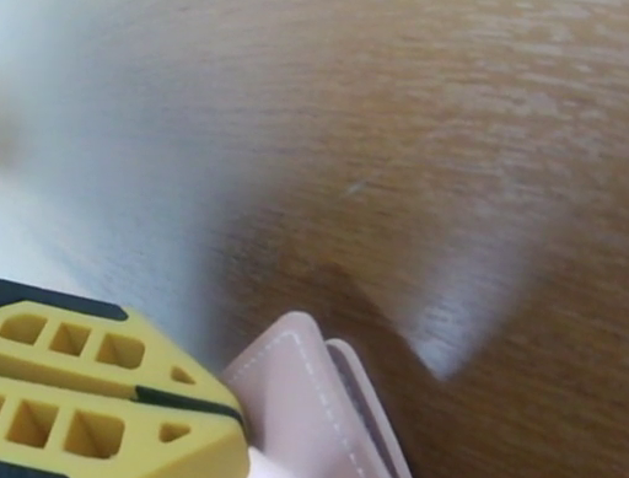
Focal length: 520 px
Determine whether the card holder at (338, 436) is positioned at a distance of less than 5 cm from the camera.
no

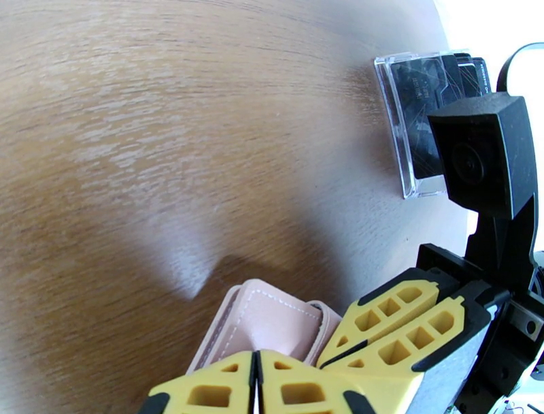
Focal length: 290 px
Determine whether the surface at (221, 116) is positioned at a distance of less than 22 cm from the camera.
yes

